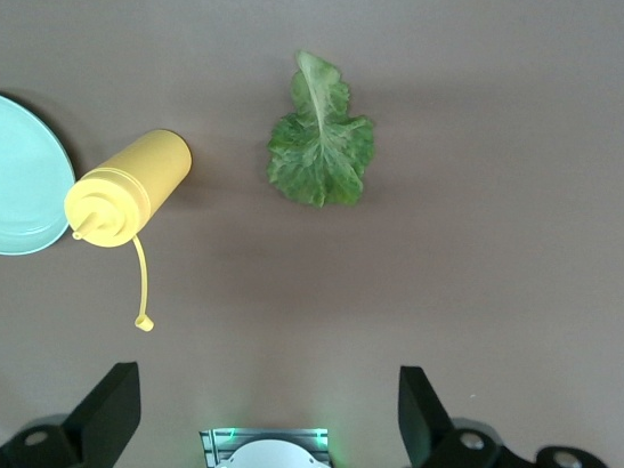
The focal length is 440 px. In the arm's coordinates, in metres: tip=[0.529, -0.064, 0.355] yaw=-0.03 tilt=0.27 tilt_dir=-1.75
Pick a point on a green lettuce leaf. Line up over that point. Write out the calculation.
Green lettuce leaf: pixel (321, 148)
Spot straight below the gripper: (302, 151)
Error right in the picture ≈ 0.020 m
Error up in the picture ≈ 0.003 m
Picture right, in the arm's axes = (cos(yaw), sin(yaw)) = (cos(-0.03), sin(-0.03)) = (1.000, -0.030)
Picture up, in the arm's axes = (-sin(yaw), cos(yaw)) = (0.030, 1.000)
Move = error right · picture right + error up · picture up = 0.020 · (1.000, -0.030) + 0.003 · (0.030, 1.000) = (0.020, 0.002) m
Target = tip + move = (0.529, -0.064) + (0.020, 0.002) = (0.549, -0.062) m
Distance to move = √(0.020² + 0.002²) = 0.02010 m
Already lined up (within 0.02 m)? 0.02010 ≥ 0.02, so no
